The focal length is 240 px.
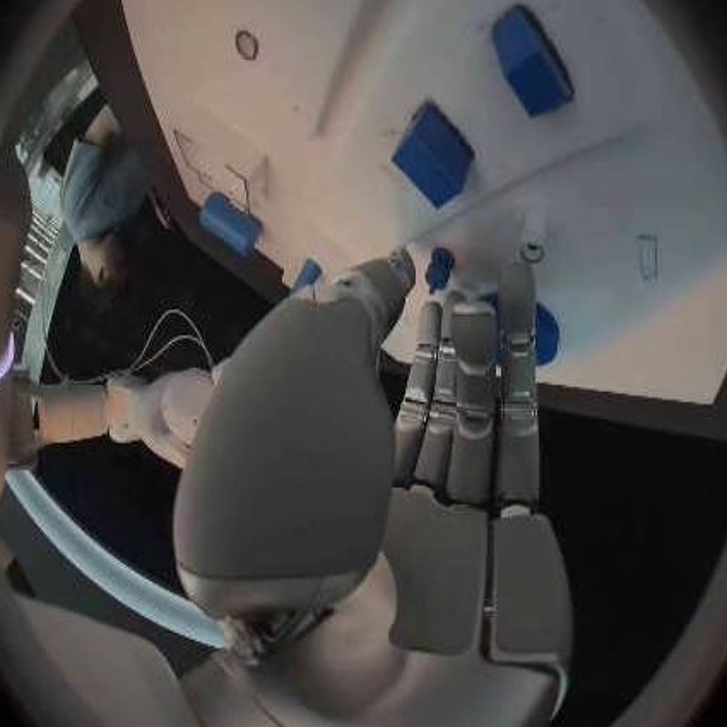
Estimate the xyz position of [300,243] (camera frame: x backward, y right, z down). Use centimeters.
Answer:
(-19.7, -5.8, -8.8)

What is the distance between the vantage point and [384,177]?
92 mm

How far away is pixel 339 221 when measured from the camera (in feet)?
0.459

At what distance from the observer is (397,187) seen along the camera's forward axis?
9.2cm

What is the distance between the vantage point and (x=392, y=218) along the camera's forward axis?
0.368 feet

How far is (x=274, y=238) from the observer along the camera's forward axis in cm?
21.9

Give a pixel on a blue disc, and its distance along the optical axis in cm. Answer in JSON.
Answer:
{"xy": [544, 332], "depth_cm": 10.4}

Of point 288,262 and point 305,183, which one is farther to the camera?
point 288,262

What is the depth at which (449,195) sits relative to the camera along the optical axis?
0.200 ft

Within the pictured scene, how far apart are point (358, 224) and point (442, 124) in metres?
0.084

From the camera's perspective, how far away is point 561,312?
3.73 inches

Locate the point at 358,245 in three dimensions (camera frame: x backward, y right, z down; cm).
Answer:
(-15.2, -0.4, -6.6)

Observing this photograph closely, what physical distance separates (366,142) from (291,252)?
0.544ft

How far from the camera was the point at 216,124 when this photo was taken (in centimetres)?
9.2

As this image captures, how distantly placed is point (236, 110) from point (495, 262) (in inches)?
5.90

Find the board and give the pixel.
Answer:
(291, 45)

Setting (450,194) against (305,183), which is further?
(305,183)

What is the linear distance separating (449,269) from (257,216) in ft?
0.606

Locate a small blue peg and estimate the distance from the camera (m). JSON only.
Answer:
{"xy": [440, 264], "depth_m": 0.111}

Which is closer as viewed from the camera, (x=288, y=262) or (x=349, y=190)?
(x=349, y=190)
